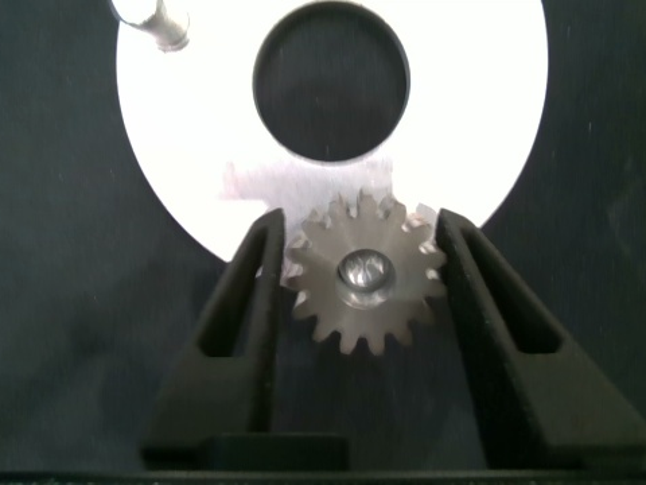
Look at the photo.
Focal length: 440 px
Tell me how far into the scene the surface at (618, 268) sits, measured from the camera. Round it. About 6 inches.
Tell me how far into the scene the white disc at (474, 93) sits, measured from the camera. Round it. About 5 inches.
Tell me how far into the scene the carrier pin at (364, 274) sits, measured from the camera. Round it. About 4 inches.
